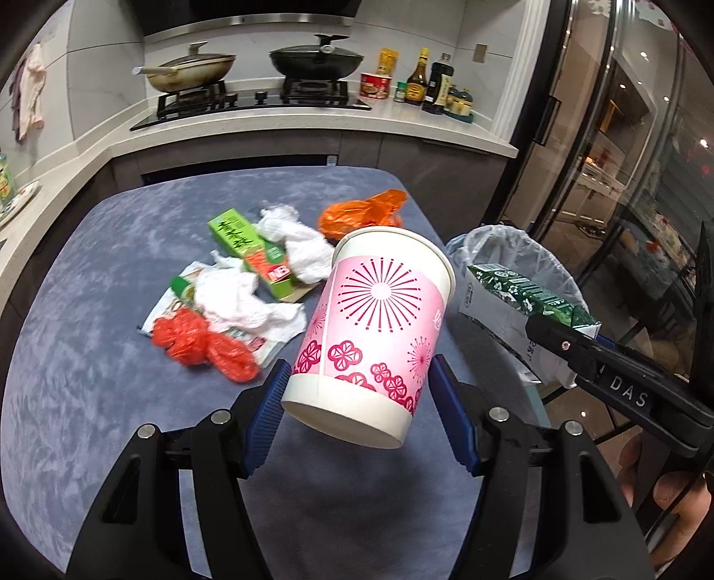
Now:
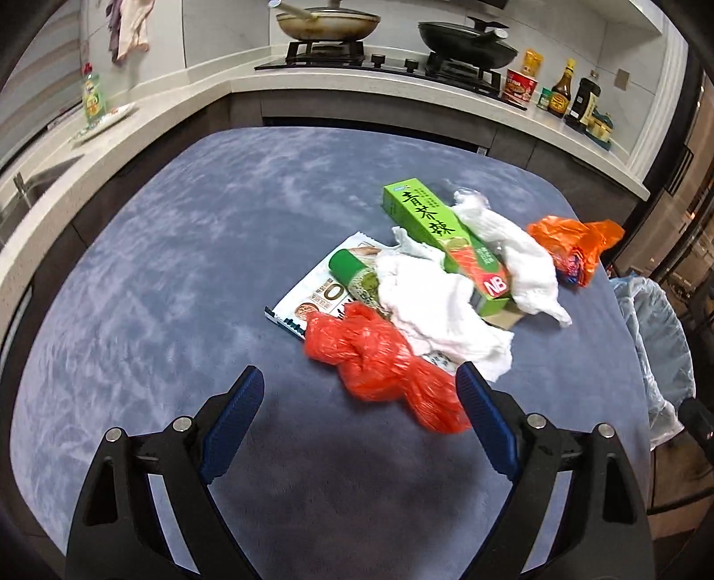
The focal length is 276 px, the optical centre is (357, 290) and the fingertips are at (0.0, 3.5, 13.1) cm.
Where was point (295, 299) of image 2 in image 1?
[153, 316]
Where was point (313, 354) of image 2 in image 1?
[159, 346]
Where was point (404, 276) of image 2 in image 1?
[209, 284]
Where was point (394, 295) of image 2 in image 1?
[203, 297]
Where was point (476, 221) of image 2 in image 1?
[263, 229]
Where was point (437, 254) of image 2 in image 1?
[238, 262]
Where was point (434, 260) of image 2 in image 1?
[235, 267]
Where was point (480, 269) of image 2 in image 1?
[268, 263]
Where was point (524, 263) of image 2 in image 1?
[298, 248]
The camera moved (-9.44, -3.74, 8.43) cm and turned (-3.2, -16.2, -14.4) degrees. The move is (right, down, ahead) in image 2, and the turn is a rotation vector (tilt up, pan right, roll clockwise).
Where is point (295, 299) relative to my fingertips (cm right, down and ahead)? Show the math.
Match in image 1: (153, 316)
Lens distortion: too large to triangulate
Depth by eye ≈ 19.6 cm
Right of the camera = (x − centre x) × depth ÷ focal length = (295 − 357) × 19.6 ÷ 276 = -4.4 cm
Down from the camera = (y − centre y) × depth ÷ focal length = (299 − 290) × 19.6 ÷ 276 = 0.6 cm
Offset = (right, down, depth) − fingertips = (-4.4, 0.6, 19.6) − (0.0, 3.5, 13.1) = (-4.4, -2.9, 6.5) cm
Would the fingertips close on that exact spot? no
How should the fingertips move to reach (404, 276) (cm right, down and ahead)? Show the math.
Match in image 1: (209, 284)
Lens distortion: too large to triangulate
Depth by eye ≈ 18.1 cm
Right of the camera = (x − centre x) × depth ÷ focal length = (404 − 357) × 18.1 ÷ 276 = 3.1 cm
Down from the camera = (y − centre y) × depth ÷ focal length = (276 − 290) × 18.1 ÷ 276 = -0.9 cm
Offset = (right, down, depth) − fingertips = (3.1, -0.9, 18.1) − (0.0, 3.5, 13.1) = (3.1, -4.4, 5.0) cm
Would the fingertips close on that exact spot? no
